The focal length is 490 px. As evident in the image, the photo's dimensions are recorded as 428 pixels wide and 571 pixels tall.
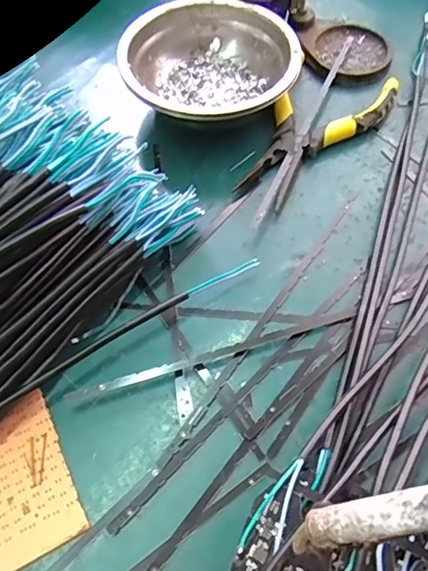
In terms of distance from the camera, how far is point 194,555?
0.234 meters

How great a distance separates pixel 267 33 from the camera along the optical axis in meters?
0.373

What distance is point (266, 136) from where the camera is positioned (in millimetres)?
362

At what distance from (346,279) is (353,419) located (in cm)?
9.0

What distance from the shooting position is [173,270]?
315 mm

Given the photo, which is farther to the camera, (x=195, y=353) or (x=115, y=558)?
(x=195, y=353)

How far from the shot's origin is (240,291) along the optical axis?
0.307 m

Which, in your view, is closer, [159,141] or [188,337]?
[188,337]

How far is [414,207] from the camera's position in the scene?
1.095 ft

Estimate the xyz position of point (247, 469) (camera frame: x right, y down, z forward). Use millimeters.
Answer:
(17, 95, 254)

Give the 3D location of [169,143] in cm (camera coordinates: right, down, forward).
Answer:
(-3.3, -10.6, 36.9)

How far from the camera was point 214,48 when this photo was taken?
0.399m

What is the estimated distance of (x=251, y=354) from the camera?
287 millimetres

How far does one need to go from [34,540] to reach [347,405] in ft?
0.555

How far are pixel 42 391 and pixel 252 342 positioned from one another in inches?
4.80

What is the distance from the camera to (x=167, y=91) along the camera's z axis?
0.381 meters

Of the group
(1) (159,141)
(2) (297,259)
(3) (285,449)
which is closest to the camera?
(3) (285,449)

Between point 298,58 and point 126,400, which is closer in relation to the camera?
point 126,400

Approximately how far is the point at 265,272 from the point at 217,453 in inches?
4.55

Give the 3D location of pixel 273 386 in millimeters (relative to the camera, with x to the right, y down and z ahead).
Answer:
(33, 57, 275)

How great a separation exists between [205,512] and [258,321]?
10.9 cm

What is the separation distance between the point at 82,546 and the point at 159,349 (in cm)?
10.7

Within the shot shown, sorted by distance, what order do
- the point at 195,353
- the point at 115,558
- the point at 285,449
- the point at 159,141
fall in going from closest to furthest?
the point at 115,558 < the point at 285,449 < the point at 195,353 < the point at 159,141
